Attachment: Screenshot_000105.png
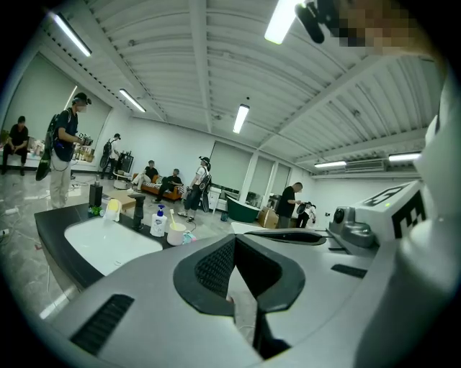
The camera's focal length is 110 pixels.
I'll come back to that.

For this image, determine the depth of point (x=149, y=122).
341 centimetres or so.
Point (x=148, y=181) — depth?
I'd estimate 307 centimetres.
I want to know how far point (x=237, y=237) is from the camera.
Roughly 10 centimetres from the viewpoint.
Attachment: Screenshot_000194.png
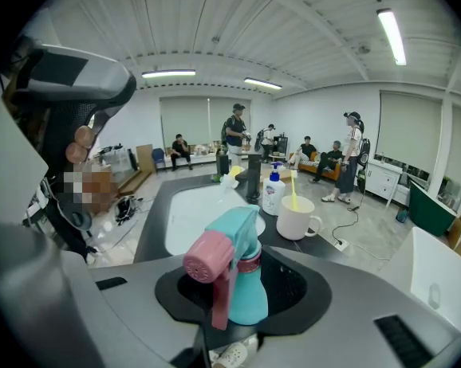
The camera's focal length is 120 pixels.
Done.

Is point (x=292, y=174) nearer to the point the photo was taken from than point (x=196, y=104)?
Yes
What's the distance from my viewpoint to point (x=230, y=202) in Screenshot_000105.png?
I'd estimate 343 centimetres.
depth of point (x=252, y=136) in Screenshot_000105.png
I'd say 343 centimetres.
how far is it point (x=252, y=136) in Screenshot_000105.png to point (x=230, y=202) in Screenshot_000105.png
234 centimetres or so.
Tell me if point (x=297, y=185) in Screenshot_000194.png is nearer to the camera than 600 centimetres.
Yes
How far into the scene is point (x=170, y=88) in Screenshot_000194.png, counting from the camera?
Around 324 centimetres.
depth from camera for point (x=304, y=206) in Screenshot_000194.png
The depth is 26 centimetres.
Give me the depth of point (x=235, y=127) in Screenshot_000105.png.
Roughly 255 centimetres from the viewpoint.
